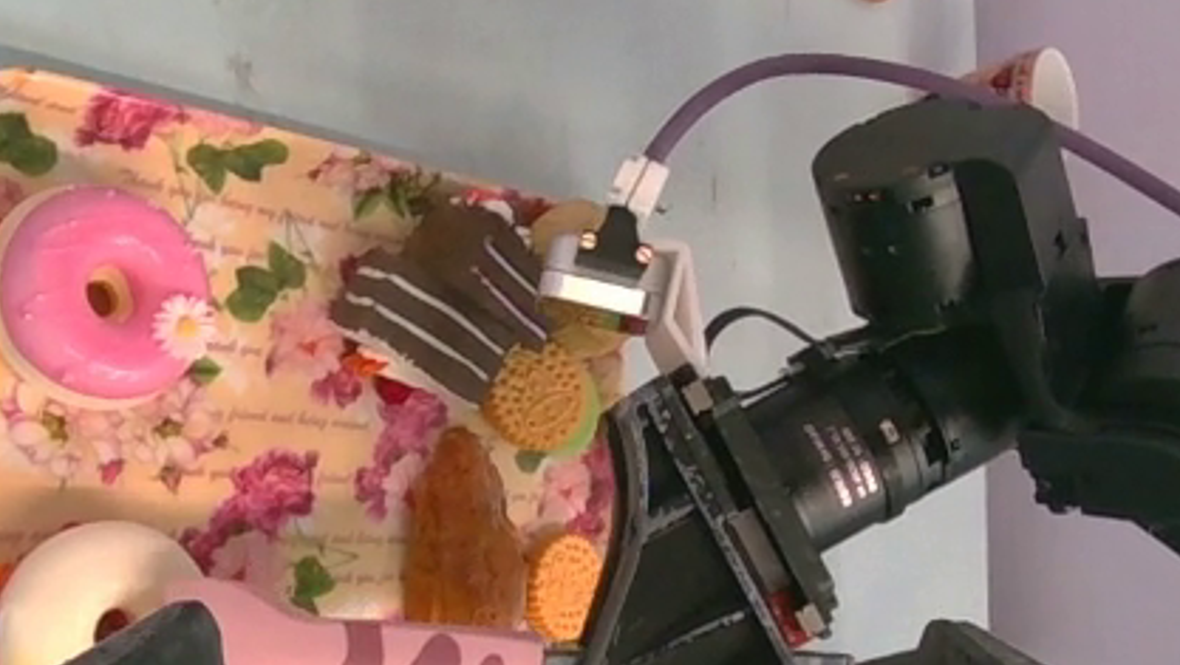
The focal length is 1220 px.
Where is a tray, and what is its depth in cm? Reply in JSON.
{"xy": [264, 465], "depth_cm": 43.8}
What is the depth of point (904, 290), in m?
0.372
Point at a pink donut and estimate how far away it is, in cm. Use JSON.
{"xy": [89, 256], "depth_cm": 36.2}
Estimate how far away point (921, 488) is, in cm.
40.3
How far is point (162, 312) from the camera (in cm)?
37.2
